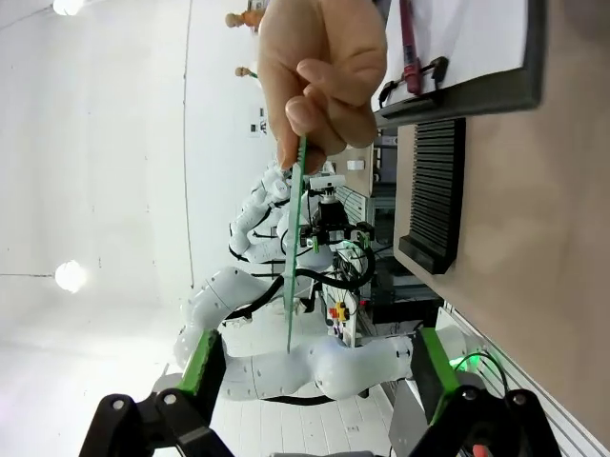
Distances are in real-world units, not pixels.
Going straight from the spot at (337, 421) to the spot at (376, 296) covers 180 cm.
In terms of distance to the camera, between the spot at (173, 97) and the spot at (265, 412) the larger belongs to the spot at (173, 97).
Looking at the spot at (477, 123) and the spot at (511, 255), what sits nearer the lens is the spot at (511, 255).
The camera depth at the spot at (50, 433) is 230 cm.
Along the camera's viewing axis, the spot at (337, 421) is 304 cm out.
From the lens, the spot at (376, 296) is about 201 cm away.
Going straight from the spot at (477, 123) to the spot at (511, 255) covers 23 cm.
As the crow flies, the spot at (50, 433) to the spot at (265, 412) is 231 cm.
